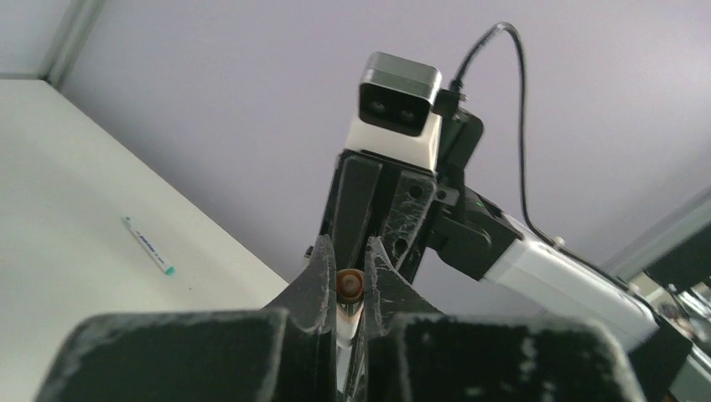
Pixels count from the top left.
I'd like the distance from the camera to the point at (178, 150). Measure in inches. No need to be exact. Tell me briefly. Roughly 28 inches from the viewpoint.
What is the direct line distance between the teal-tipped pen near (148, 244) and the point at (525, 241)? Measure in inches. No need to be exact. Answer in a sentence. It comes to 20 inches.
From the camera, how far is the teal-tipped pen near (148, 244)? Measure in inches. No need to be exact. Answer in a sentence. Its depth is about 21 inches.
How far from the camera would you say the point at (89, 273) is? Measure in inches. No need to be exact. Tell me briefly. About 17 inches from the camera.
